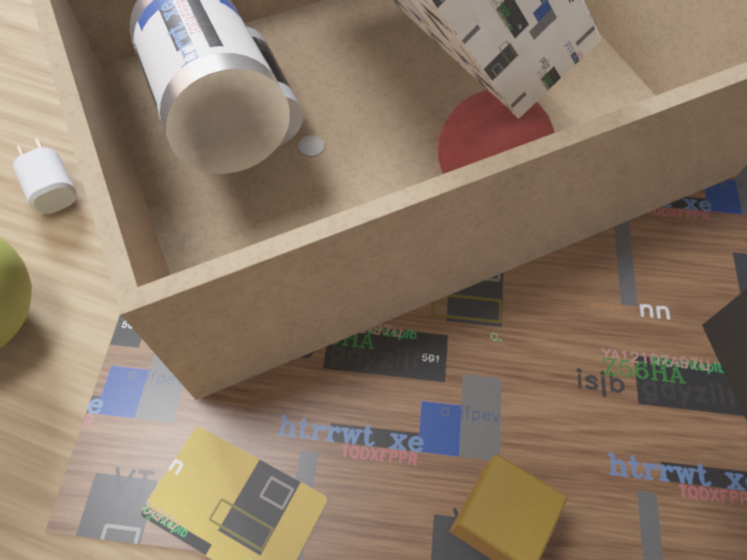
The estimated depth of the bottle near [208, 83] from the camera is 30.6 cm.
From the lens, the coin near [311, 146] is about 43.2 cm away.
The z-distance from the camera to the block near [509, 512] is 28.5 cm.
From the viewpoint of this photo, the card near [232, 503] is 32.2 cm away.
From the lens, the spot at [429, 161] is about 42.9 cm away.
